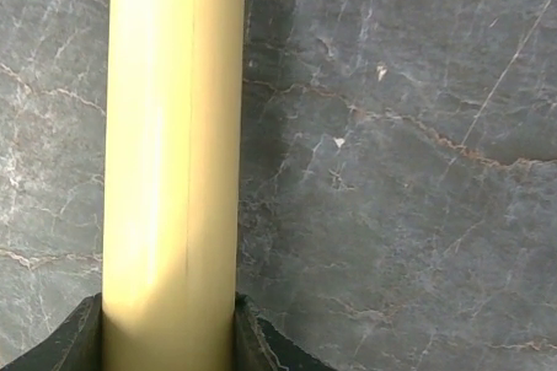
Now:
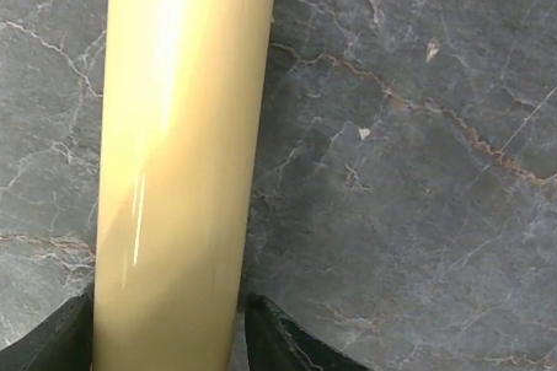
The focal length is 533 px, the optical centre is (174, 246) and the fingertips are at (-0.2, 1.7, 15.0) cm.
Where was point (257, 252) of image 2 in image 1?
[266, 253]
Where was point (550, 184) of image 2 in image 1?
[516, 169]
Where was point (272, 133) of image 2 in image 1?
[265, 149]
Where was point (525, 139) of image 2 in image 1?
[480, 132]
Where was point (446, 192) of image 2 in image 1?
[423, 185]
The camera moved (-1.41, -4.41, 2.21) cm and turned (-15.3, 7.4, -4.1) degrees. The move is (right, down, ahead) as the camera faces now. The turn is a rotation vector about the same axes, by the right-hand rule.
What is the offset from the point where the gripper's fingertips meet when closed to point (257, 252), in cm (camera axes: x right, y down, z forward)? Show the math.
Same point in image 1: (266, 253)
Lens distortion: small
Corrected for the turn = (266, 253) rotated by (15.3, -7.4, 4.1) degrees = (202, 113)
Shift in y = 113 - 252 = -139 px
Pixels from centre = 113 - 246 = -133 px
Depth = (focal length * move down - pixels from centre * move ahead) / shift = (533 * (-4.41) - (-133) * 2.21) / (-139) = (-2350.53 - (-293.93)) / (-139) = -2056.6 / (-139) = 14.8 cm
Right of the camera = (x - centre x) * depth / focal length = (257 - 174) * 14.8 / 533 = 2.3 cm
Down from the camera = (y - centre y) * depth / focal length = (252 - 246) * 14.8 / 533 = 0.2 cm
Offset = (right, down, depth) - fingertips = (2.3, 0.2, 14.8) - (-0.2, 1.7, 15.0) = (2.5, -1.5, -0.2) cm
Would closing now pinch that exact spot? maybe
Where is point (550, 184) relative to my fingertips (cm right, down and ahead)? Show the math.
Same point in image 1: (516, 169)
Lens distortion: small
Corrected for the turn = (516, 169) rotated by (15.3, -7.4, 4.1) degrees = (454, 49)
Shift in y = 49 - 184 = -135 px
Pixels from centre = 49 - 246 = -197 px
Depth = (focal length * move down - pixels from centre * move ahead) / shift = (533 * (-4.41) - (-197) * 2.21) / (-135) = (-2350.53 - (-435.37)) / (-135) = -1915.16 / (-135) = 14.2 cm
Right of the camera = (x - centre x) * depth / focal length = (550 - 174) * 14.2 / 533 = 10.0 cm
Down from the camera = (y - centre y) * depth / focal length = (184 - 246) * 14.2 / 533 = -1.7 cm
Offset = (right, down, depth) - fingertips = (10.0, -1.7, 14.2) - (-0.2, 1.7, 15.0) = (10.2, -3.4, -0.8) cm
Would closing now pinch that exact spot? no
